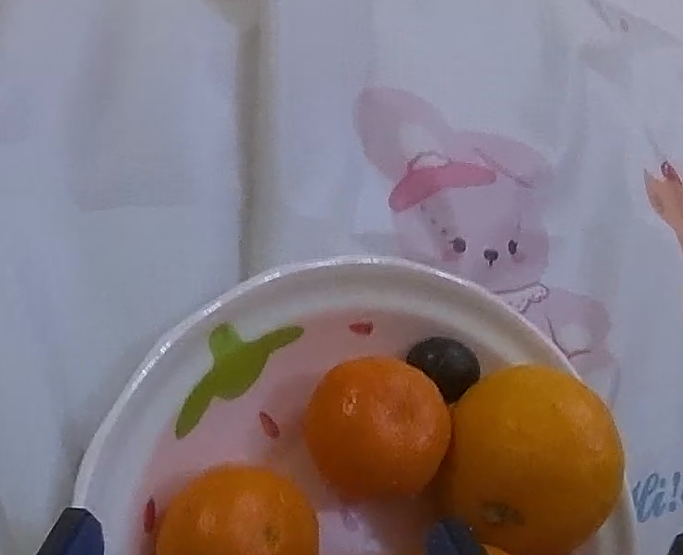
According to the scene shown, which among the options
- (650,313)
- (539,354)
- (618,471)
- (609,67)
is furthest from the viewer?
(609,67)

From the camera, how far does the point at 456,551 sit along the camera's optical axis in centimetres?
9.7

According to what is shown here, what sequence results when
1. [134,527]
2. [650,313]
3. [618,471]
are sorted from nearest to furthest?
[134,527] < [618,471] < [650,313]

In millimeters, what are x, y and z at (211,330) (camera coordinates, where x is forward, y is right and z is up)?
(155, -36, -14)

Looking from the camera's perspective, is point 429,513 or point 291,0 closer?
point 429,513

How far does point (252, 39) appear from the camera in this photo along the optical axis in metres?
0.210

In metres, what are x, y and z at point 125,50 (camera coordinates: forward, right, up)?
(0.197, -0.078, 0.089)

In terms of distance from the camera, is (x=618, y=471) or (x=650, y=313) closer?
(x=618, y=471)

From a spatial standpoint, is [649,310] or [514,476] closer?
[514,476]

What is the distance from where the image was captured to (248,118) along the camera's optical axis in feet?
0.656

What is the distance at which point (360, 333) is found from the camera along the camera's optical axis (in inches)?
7.37

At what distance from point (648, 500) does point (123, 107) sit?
258mm

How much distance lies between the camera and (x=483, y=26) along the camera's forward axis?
292 millimetres

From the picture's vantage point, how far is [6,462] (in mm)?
126

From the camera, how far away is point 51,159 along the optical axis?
0.547ft

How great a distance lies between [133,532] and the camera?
0.131m

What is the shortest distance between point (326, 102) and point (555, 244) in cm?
11.4

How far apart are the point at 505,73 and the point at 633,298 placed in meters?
0.129

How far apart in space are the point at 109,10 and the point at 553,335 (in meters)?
0.220

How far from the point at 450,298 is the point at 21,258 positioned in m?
0.139

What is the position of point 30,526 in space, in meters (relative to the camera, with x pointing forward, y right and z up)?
(0.121, -0.079, -0.062)

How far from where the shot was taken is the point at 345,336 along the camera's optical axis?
7.26 inches

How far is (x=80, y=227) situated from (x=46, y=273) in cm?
1.9
